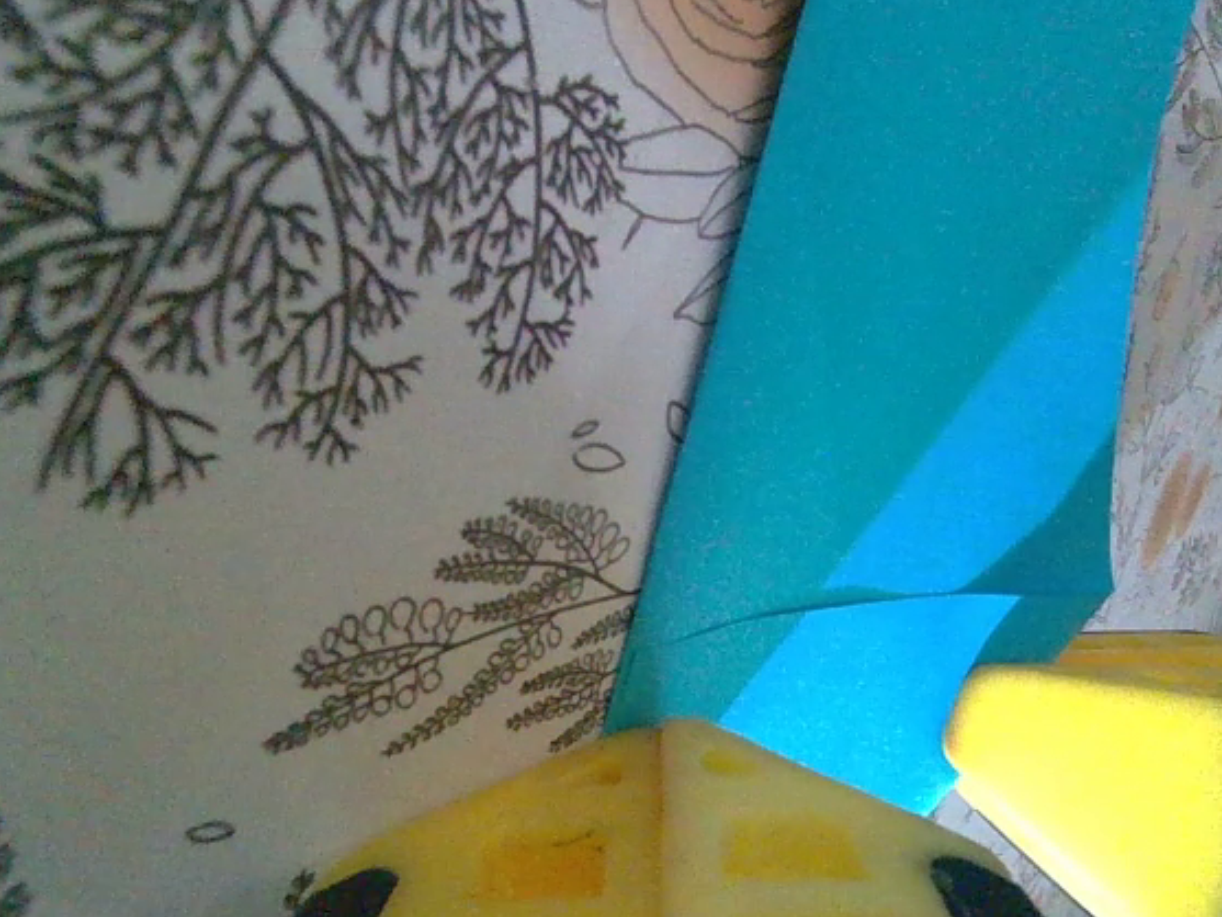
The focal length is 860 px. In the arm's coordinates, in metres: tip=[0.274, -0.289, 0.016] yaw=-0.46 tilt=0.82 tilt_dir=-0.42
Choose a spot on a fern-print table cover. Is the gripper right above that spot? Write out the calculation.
Fern-print table cover: pixel (338, 222)
Spot straight below the gripper: (651, 758)
Error right in the image ≈ -0.027 m
Error up in the image ≈ 0.061 m
Image right, in the arm's axes = (cos(yaw), sin(yaw)) = (cos(-0.46), sin(-0.46)) = (0.896, -0.444)
Image up, in the arm's axes = (-sin(yaw), cos(yaw)) = (0.444, 0.896)
Move = error right * image right + error up * image up = -0.027 * (0.896, -0.444) + 0.061 * (0.444, 0.896) = (0.003, 0.067) m
Target = tip + move = (0.274, -0.289) + (0.003, 0.067) = (0.277, -0.222) m
Length of the move = sqrt(0.003^2 + 0.067^2) = 0.067 m
Lined up (within 0.02 m)? 0.067 >= 0.02, so no
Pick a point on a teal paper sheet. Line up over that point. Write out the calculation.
Teal paper sheet: pixel (889, 505)
Spot straight below the gripper: (651, 758)
Error right in the image ≈ 0.039 m
Error up in the image ≈ 0.018 m
Image right, in the arm's axes = (cos(yaw), sin(yaw)) = (cos(-0.46), sin(-0.46)) = (0.896, -0.444)
Image up, in the arm's axes = (-sin(yaw), cos(yaw)) = (0.444, 0.896)
Move = error right * image right + error up * image up = 0.039 * (0.896, -0.444) + 0.018 * (0.444, 0.896) = (0.043, -0.001) m
Target = tip + move = (0.274, -0.289) + (0.043, -0.001) = (0.317, -0.290) m
Length of the move = sqrt(0.043^2 + (-0.001)^2) = 0.043 m
Lined up before moving (within 0.02 m)? 0.043 >= 0.02, so no
